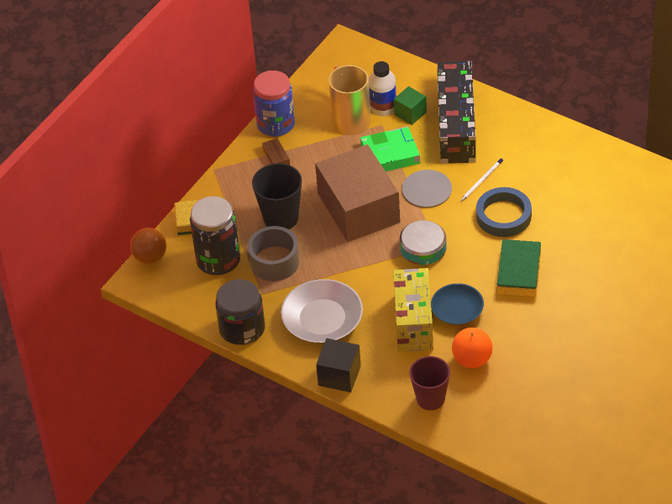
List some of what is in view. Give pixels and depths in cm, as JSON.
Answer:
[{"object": "box", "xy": [456, 112], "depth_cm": 440.3}, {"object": "coaster", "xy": [427, 188], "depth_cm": 437.3}]

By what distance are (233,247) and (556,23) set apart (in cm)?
198.0

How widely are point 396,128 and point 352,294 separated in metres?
0.409

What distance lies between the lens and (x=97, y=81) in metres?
4.424

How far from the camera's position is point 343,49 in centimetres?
463.5

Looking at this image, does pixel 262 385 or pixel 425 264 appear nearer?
pixel 425 264

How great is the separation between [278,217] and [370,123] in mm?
322

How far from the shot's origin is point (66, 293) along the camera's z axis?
15.232 feet

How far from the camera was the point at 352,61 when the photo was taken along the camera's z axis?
4610 mm

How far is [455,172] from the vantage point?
4402 mm

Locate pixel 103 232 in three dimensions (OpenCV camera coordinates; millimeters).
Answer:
(-464, -39, 4675)

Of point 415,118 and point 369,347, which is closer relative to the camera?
point 369,347

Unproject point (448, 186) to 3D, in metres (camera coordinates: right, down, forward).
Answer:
(0.210, -0.122, 4.373)

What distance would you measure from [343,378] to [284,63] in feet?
6.577

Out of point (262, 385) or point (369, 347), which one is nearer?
point (369, 347)

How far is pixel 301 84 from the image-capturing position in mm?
4577

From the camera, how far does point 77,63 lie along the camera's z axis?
5967 mm

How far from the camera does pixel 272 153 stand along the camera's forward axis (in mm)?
4435
